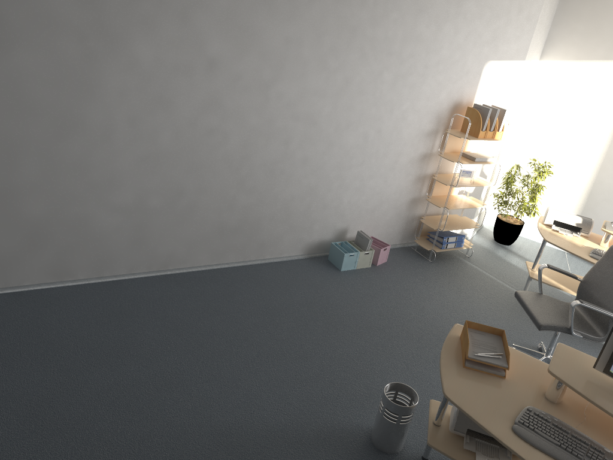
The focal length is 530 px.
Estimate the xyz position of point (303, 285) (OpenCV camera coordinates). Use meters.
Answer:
(-0.03, 0.50, 4.84)

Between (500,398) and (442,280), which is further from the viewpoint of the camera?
(442,280)

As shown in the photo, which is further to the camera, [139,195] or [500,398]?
[139,195]

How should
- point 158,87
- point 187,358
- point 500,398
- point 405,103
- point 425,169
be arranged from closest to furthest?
point 500,398 < point 187,358 < point 158,87 < point 405,103 < point 425,169

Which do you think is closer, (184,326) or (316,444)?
(316,444)

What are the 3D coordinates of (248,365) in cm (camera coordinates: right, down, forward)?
(-41, 95, 370)

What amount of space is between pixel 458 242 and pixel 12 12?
4.59m

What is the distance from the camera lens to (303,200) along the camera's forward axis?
504 cm

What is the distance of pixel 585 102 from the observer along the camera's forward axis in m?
6.19

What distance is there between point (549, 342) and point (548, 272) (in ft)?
3.01

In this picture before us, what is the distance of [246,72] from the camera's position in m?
4.20

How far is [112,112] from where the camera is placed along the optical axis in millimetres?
3830

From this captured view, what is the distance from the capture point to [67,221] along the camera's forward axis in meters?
4.01

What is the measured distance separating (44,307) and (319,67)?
114 inches

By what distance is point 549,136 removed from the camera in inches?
255

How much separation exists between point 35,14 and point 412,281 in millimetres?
3849

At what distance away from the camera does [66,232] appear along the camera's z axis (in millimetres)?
4043

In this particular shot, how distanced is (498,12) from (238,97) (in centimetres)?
283

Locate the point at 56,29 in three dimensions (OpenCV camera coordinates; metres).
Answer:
(-1.62, -1.29, 3.43)

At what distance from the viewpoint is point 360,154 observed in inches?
202

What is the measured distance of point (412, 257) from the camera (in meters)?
5.77

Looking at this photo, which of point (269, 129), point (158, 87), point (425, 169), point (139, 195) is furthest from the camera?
point (425, 169)

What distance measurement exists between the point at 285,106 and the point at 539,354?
2.91 meters
